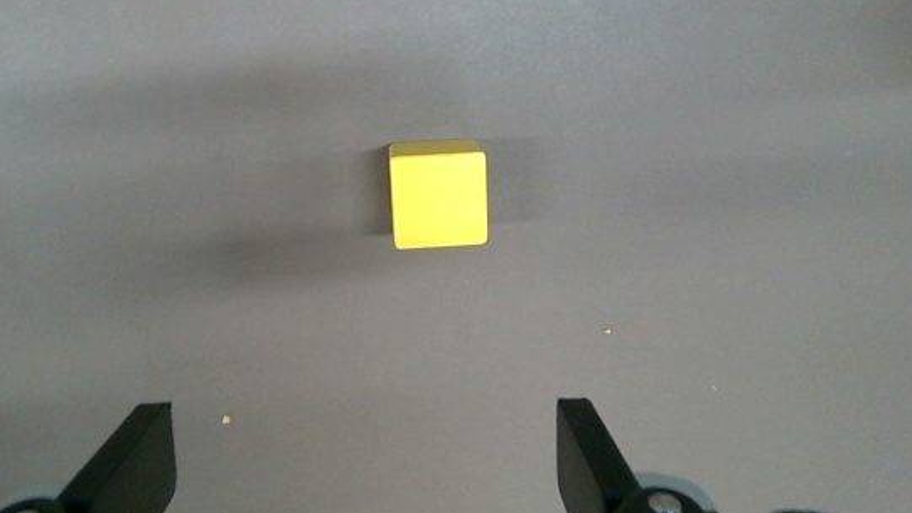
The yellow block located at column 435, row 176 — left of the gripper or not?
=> nope
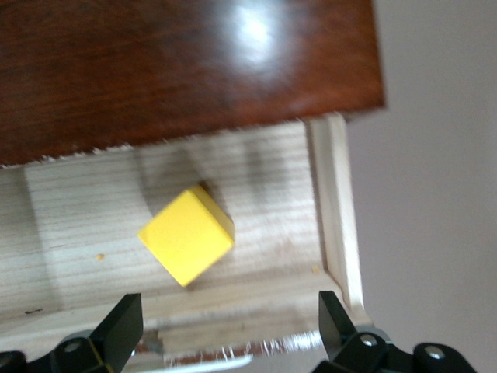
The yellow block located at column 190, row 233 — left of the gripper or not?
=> yep
